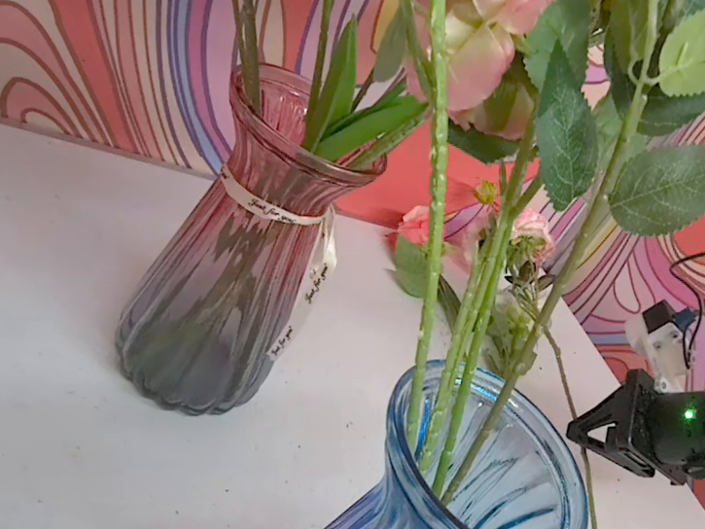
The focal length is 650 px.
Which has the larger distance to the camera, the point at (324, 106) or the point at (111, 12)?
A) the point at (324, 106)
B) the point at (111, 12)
B) the point at (111, 12)

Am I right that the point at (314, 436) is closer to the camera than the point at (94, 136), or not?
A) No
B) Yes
B) Yes

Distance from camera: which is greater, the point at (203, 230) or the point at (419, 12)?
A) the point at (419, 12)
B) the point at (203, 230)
B) the point at (203, 230)

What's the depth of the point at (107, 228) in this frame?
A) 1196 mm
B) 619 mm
B) 619 mm

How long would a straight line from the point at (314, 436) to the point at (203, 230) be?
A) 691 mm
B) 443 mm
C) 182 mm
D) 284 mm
C) 182 mm

